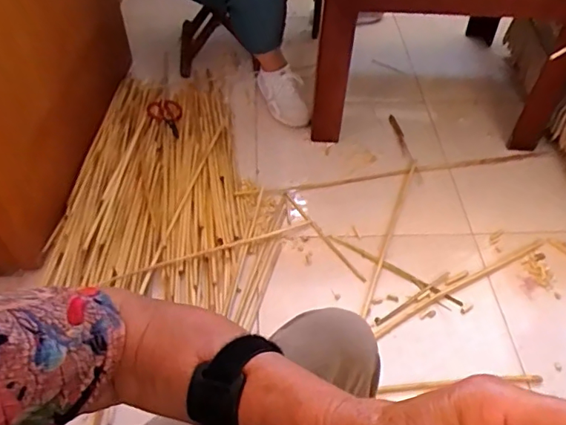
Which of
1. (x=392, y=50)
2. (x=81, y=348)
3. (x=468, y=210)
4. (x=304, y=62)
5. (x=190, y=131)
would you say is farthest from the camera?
(x=392, y=50)

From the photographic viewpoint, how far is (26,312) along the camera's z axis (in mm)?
278

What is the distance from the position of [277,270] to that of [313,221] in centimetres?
14.9

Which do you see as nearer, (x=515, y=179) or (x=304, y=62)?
(x=515, y=179)

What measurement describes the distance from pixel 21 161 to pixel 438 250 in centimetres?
94.4

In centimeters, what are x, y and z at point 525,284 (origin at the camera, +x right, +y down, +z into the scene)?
(50.0, 14.9, 104.0)

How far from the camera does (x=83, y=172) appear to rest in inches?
47.27

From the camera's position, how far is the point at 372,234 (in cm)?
112.9

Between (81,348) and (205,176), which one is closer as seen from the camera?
(81,348)

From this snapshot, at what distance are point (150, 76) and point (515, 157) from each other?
1.167 metres

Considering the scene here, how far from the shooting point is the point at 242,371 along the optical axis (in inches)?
11.25

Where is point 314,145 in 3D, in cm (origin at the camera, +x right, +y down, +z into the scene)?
(8.0, -17.3, 130.3)

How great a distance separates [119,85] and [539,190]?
3.853 ft

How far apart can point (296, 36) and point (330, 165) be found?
620mm

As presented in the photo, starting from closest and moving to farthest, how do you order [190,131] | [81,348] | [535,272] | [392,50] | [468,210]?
[81,348]
[535,272]
[468,210]
[190,131]
[392,50]

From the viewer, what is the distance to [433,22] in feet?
5.375

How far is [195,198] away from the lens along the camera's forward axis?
115.6 centimetres

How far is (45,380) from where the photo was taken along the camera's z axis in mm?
271

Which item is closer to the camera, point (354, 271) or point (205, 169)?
point (354, 271)

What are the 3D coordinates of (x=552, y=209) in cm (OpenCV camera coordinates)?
(61.4, -0.8, 115.1)

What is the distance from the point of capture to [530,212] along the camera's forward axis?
115.4 centimetres

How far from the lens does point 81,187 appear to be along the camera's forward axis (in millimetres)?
1152

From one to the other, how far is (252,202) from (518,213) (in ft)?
1.996
